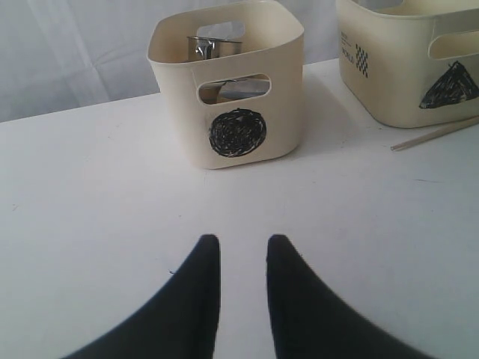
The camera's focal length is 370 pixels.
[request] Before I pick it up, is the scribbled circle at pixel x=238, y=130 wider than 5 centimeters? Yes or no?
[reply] Yes
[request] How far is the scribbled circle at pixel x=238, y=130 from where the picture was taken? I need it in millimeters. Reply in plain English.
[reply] The z-distance from the camera to the scribbled circle at pixel x=238, y=130 is 431 millimeters.
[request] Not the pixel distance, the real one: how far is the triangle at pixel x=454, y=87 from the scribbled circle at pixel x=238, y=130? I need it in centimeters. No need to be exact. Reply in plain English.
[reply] A straight line from the triangle at pixel x=454, y=87 to the scribbled circle at pixel x=238, y=130 would be 26 centimeters long.
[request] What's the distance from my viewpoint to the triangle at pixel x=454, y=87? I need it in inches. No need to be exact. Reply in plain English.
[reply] From the viewpoint of this photo, the triangle at pixel x=454, y=87 is 17 inches away.
